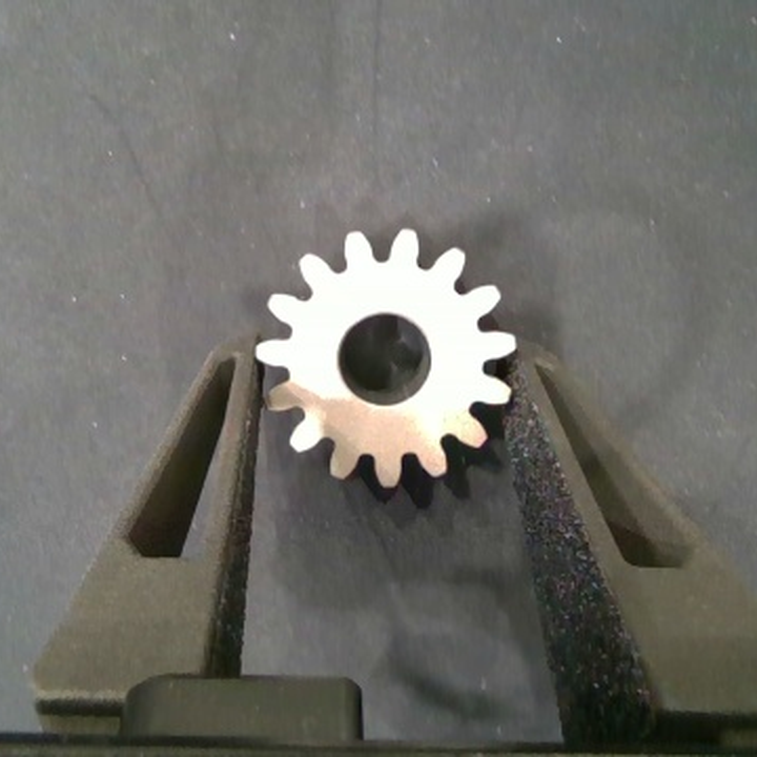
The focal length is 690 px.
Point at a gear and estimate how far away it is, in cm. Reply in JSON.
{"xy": [390, 423], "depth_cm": 11.6}
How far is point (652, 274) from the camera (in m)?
0.13
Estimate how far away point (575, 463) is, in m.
0.09
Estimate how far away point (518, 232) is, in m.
0.13
